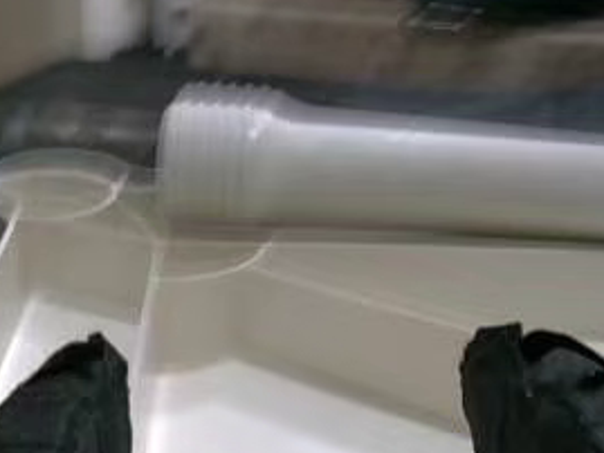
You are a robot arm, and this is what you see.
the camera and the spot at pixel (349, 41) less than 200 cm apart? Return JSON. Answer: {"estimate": true}
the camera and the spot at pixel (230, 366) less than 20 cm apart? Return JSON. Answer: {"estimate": false}
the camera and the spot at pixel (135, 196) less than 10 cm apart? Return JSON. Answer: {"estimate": false}
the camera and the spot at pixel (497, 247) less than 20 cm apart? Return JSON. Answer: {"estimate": false}
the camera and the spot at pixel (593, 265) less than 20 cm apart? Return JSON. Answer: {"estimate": false}
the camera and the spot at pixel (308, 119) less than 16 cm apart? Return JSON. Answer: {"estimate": false}
